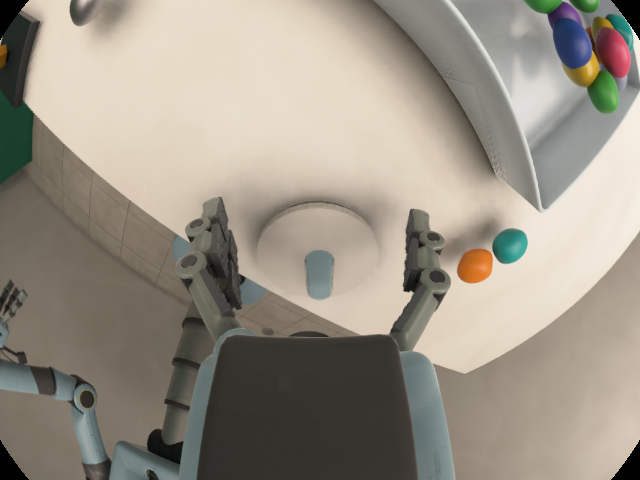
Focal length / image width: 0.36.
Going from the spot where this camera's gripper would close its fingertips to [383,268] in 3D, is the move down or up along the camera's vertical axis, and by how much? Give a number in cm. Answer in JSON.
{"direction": "down", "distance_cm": 4.0}

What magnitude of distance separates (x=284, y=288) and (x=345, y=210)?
0.096 m

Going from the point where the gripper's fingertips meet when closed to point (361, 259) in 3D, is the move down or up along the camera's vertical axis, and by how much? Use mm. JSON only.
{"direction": "down", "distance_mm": 28}

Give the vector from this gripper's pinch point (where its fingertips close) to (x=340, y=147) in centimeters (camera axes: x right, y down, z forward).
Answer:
(1.5, -4.9, -0.3)

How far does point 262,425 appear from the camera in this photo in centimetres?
2.4

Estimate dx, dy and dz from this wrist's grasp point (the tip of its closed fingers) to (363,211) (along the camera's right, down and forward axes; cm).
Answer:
(3.5, -1.0, 2.8)

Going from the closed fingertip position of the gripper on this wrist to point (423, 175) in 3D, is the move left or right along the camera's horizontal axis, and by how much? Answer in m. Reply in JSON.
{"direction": "right", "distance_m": 0.078}

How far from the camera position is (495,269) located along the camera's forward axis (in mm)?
222

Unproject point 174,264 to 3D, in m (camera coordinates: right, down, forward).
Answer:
(-0.945, 0.159, 1.264)

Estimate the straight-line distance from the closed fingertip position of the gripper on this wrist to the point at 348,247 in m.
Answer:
0.042

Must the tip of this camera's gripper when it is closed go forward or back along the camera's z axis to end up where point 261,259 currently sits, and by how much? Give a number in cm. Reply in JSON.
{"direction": "forward", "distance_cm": 3.8}

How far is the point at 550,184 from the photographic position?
100 mm

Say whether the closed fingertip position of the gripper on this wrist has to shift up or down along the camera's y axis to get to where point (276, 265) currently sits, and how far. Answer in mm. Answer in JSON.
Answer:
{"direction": "down", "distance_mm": 33}

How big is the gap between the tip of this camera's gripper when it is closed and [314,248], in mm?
36

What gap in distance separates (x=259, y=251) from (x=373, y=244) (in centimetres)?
9.0

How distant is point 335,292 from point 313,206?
0.093m

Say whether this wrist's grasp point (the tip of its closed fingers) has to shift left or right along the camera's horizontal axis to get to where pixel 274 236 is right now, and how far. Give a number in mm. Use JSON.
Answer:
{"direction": "left", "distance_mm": 33}

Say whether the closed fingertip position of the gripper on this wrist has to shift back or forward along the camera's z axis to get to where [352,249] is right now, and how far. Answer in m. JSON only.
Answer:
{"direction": "forward", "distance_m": 0.032}

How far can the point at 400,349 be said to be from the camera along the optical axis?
0.236ft

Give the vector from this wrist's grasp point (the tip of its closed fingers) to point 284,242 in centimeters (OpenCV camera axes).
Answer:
(-2.6, 1.4, 2.7)
